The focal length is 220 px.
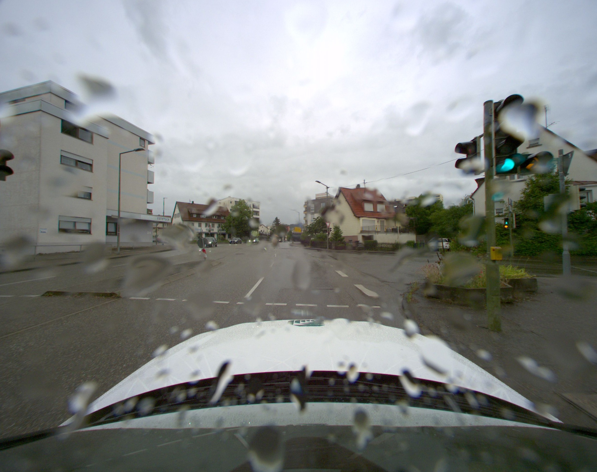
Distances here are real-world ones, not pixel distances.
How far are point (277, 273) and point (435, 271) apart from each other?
19.7ft

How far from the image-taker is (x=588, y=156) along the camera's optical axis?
16735mm

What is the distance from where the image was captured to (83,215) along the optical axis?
21360 millimetres

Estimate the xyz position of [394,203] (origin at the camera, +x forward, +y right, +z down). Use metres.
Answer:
(54.74, 22.54, -7.48)

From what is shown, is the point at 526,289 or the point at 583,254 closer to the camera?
the point at 526,289

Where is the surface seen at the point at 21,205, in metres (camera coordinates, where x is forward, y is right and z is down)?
(18.84, -23.70, -2.44)

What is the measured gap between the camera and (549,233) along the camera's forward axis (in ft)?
51.9

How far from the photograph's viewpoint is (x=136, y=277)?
7.67 m

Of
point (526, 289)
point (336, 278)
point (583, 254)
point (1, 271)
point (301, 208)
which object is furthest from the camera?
point (301, 208)

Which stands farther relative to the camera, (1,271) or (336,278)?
(1,271)

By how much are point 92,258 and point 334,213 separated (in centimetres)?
2874

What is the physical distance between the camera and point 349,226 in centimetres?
3236

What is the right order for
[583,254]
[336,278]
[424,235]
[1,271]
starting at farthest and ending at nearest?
[424,235]
[583,254]
[1,271]
[336,278]

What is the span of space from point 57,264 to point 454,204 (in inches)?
1417

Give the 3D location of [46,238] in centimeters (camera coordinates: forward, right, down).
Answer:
(1877, -2150, 34)

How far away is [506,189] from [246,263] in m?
23.1

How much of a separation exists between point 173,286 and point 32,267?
1008cm

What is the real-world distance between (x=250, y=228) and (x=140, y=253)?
57267 millimetres

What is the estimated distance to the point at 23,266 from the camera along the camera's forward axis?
36.0ft

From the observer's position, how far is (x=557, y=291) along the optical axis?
5.34 m

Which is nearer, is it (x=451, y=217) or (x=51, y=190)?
(x=51, y=190)

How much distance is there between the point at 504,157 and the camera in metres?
3.25

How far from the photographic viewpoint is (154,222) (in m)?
32.3
